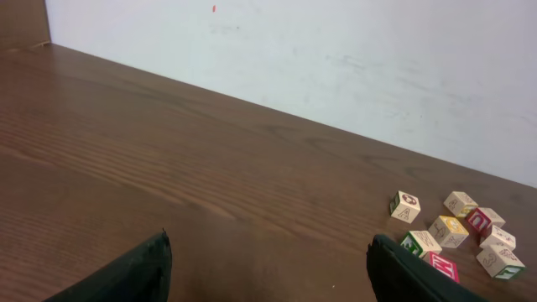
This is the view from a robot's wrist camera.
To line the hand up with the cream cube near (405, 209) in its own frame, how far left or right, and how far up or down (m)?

right 0.191, down 0.170

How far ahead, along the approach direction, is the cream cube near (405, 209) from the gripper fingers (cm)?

23.9

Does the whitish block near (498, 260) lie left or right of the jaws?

right

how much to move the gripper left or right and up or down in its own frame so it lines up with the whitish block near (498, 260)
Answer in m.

right 0.288, down 0.201

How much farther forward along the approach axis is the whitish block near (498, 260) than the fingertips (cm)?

17.5

